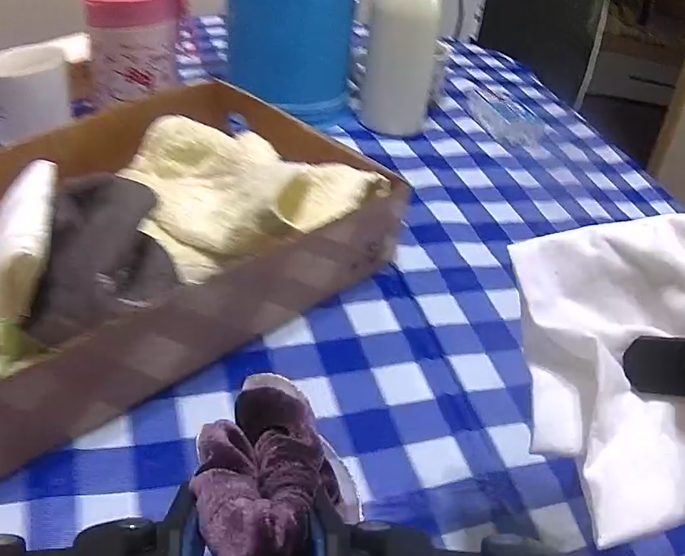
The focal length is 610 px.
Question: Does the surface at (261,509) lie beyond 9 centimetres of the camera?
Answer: Yes.

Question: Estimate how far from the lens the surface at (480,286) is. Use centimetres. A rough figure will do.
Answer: ~42 centimetres.

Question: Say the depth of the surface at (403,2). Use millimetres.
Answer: ~507 millimetres.

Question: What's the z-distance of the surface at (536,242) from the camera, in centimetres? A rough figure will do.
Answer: ~21 centimetres.

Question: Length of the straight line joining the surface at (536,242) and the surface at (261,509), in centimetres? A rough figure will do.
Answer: ~14 centimetres.

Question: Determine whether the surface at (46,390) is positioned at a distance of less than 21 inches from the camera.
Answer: Yes.

